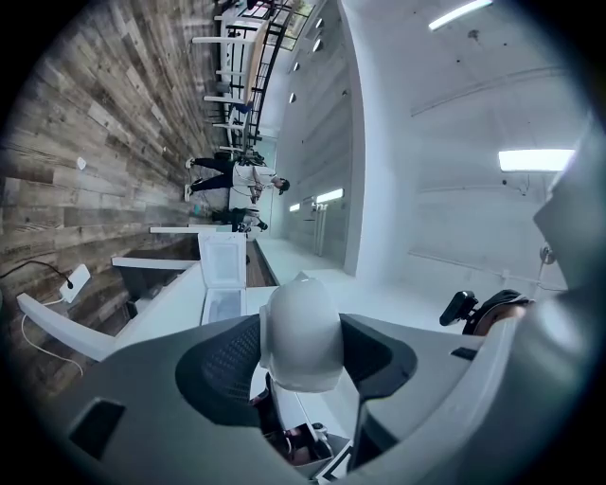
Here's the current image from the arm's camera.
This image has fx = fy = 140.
<question>Which is closer: the surface at 409,202, the surface at 304,342?</question>
<answer>The surface at 304,342</answer>
<question>depth from camera for the bowl at pixel 301,332
(Unit: centimeters)</question>
<answer>7 centimeters</answer>
<question>Please tell me the depth of the surface at 200,192 as seen from the camera. (Unit: centimeters)</question>
<answer>240 centimeters</answer>
<question>Tell me the distance between the camera and the surface at 275,114. (Unit: centimeters)</question>
<answer>453 centimeters</answer>
<question>Which is nearer to the camera, would you say: the surface at 231,301 or the surface at 398,252?</question>
<answer>The surface at 231,301</answer>
<question>What distance is there between the surface at 275,114 and the bowl at pixel 301,332? (Unit: centimeters)</question>
<answer>694 centimeters</answer>
<question>Say the depth of the surface at 336,195. (Unit: centimeters)</question>
<answer>292 centimeters</answer>
